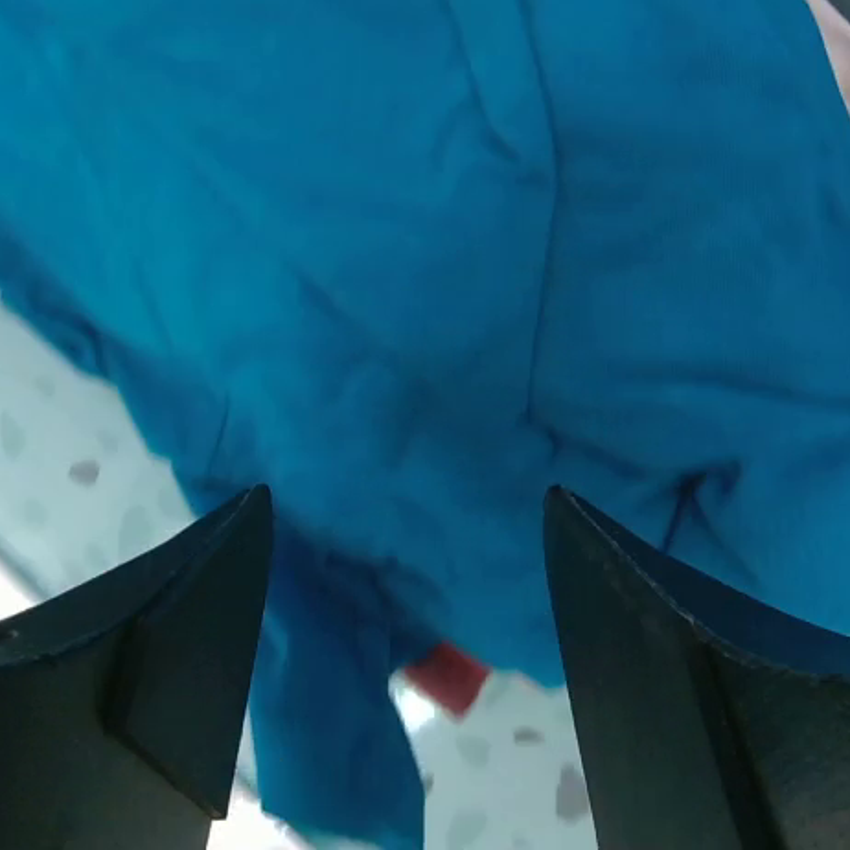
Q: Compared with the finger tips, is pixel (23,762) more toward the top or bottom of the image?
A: bottom
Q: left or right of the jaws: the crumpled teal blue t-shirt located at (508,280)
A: right
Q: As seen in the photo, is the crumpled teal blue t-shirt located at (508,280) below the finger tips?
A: no
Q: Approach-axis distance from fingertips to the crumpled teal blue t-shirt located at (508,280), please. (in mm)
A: 43
